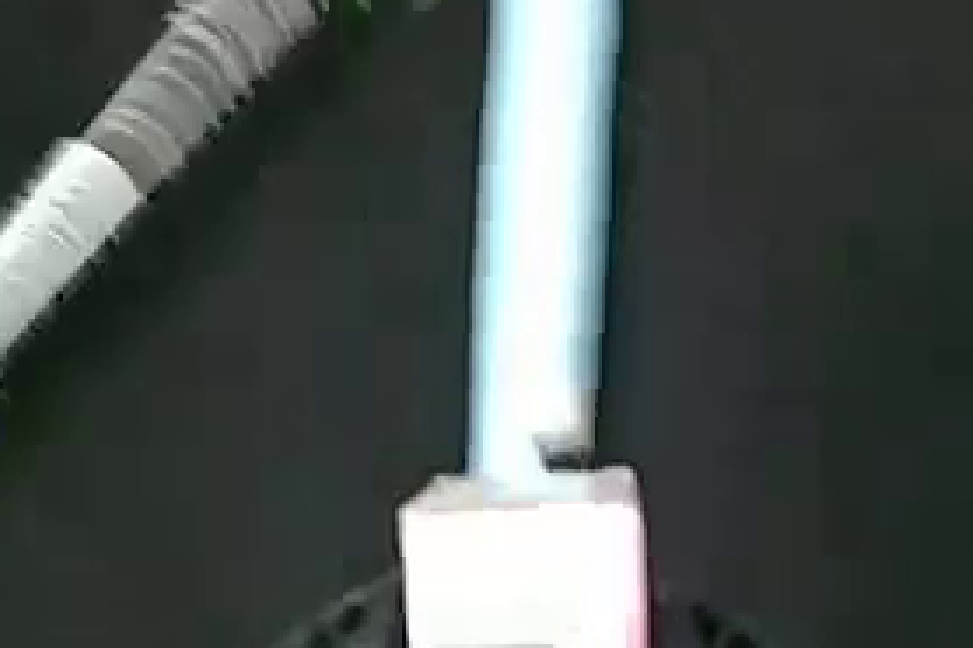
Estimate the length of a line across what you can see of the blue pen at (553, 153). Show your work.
Real span ≈ 1.6 cm
Edge pixels: (481, 149), (611, 157)
Span in the image = √((611 − 481)² + (157 − 149)²) = 130 px
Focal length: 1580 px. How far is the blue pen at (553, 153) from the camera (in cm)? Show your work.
Depth = focal length × real span ÷ span in the image = 1580 × 1.6 ÷ 130 = 19.4 cm
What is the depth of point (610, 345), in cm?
20.0
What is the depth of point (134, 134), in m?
0.20
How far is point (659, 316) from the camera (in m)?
0.20
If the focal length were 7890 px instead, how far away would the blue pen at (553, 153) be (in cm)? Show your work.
Depth = focal length × real span ÷ span in the image = 7890 × 1.6 ÷ 130 = 97.1 cm
